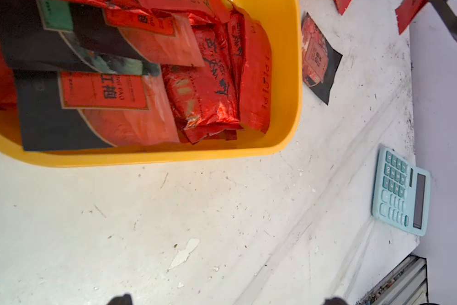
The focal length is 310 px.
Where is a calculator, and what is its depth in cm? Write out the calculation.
Pixel: (401, 192)
Endpoints: (398, 228), (406, 160)
Apparent size = √((406 - 398)² + (228 - 160)²) = 68 px
Real size ≈ 11.9 cm
Depth = focal length · real size / apparent size = 310 · 11.9 / 68 = 54.2 cm
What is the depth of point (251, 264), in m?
0.326
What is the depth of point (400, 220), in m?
0.549
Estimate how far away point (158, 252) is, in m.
0.255
